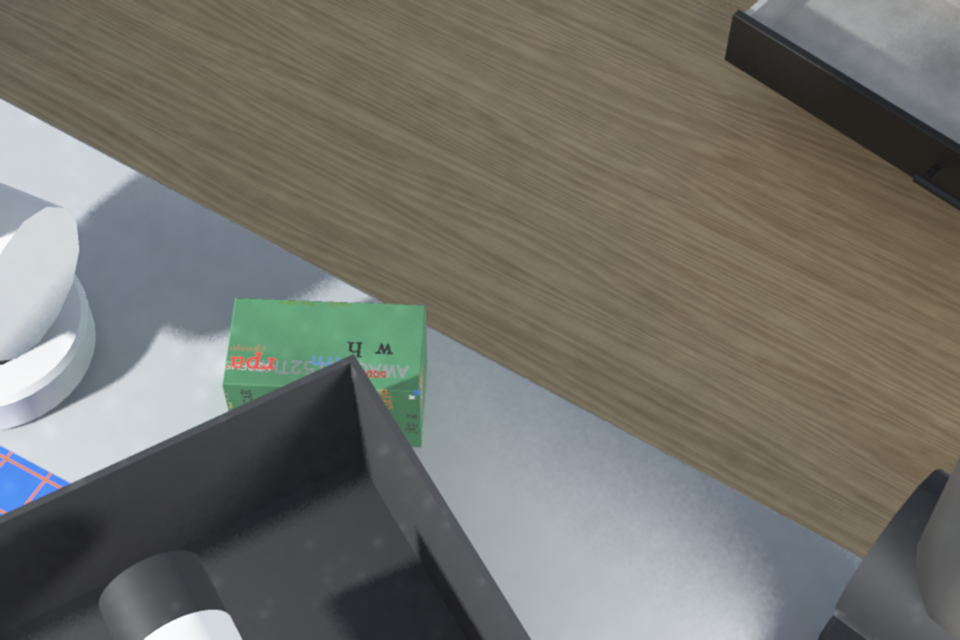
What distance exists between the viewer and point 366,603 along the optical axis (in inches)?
39.76

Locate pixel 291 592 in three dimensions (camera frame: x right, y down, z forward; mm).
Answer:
(-115, 166, 1013)

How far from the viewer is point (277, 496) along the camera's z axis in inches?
41.09

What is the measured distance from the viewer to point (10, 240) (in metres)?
0.970

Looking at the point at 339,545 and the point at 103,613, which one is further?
the point at 339,545

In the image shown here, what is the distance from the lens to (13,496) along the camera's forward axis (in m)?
1.052

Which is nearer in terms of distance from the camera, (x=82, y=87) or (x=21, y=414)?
(x=21, y=414)

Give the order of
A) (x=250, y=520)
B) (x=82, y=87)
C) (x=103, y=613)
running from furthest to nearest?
(x=82, y=87) → (x=250, y=520) → (x=103, y=613)

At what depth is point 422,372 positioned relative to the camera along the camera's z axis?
1.048m

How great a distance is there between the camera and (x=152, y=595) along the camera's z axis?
2.881ft

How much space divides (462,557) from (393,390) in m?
0.141

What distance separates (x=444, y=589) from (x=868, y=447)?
3.133 feet

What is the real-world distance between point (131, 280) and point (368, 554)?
270 millimetres

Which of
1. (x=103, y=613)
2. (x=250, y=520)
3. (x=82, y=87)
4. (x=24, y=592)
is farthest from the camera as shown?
(x=82, y=87)

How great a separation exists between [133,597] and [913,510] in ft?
1.335

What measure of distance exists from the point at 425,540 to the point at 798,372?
99.0 centimetres

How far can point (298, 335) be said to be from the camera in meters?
1.039

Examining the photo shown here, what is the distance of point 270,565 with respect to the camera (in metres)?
1.023

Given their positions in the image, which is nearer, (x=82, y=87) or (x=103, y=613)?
(x=103, y=613)

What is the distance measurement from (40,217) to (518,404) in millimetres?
327

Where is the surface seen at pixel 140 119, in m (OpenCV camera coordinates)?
(-0.428, -0.253, 2.094)

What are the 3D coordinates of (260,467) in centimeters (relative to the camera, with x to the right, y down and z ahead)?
(-13.3, 8.9, 100.6)

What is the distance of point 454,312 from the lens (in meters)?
1.933
